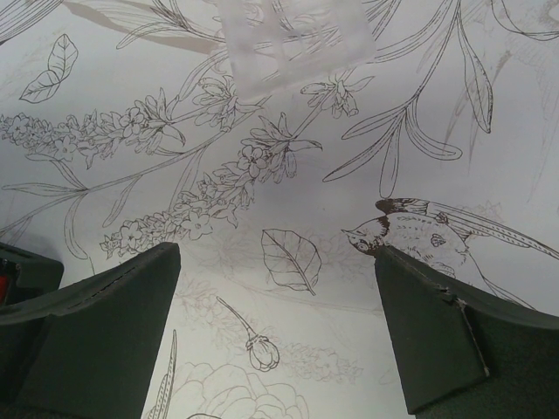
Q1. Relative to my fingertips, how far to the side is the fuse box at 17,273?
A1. Best guess: 16.5 centimeters left.

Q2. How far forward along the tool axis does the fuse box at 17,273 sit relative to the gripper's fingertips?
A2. 2.7 centimeters in the pointing direction.

